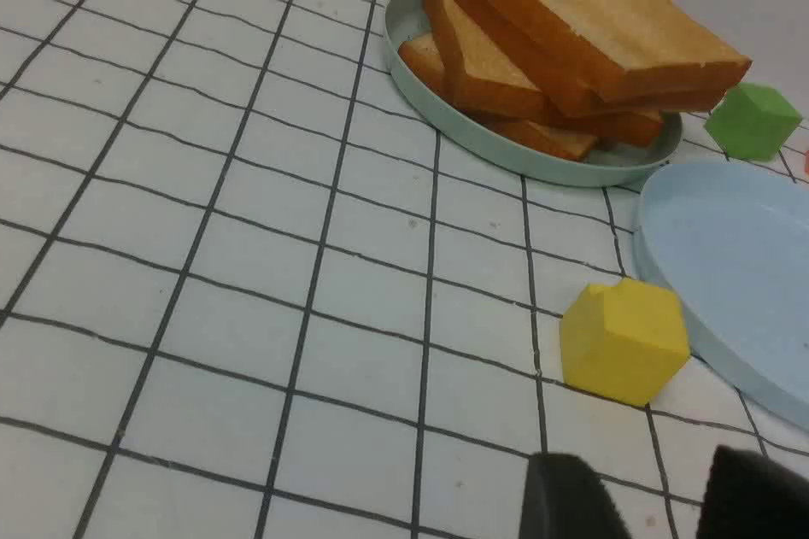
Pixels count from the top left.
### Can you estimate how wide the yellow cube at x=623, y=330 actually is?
About 5.2 centimeters across.

